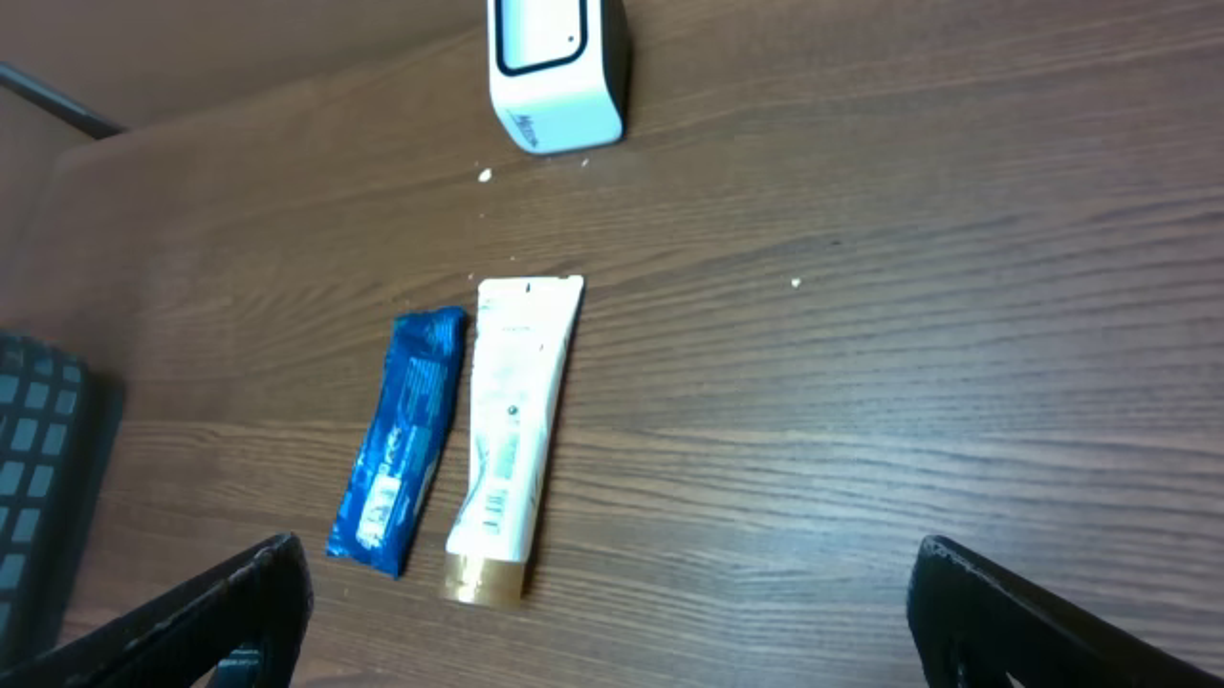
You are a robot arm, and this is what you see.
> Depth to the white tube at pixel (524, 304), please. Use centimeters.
42.8 centimeters
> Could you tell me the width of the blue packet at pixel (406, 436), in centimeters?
4.7 centimeters
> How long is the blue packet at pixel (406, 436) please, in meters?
0.180 meters
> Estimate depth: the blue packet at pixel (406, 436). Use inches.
16.1 inches
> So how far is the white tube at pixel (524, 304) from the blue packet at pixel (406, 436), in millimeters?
118 millimeters
